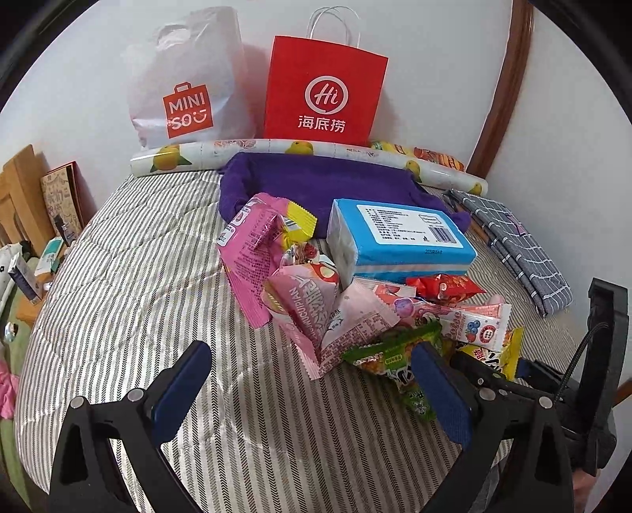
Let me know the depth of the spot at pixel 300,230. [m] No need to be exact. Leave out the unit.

0.18

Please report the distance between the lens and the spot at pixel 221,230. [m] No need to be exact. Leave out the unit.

0.28

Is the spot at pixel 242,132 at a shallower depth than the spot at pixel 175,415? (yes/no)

No.

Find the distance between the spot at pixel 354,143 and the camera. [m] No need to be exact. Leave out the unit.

0.46

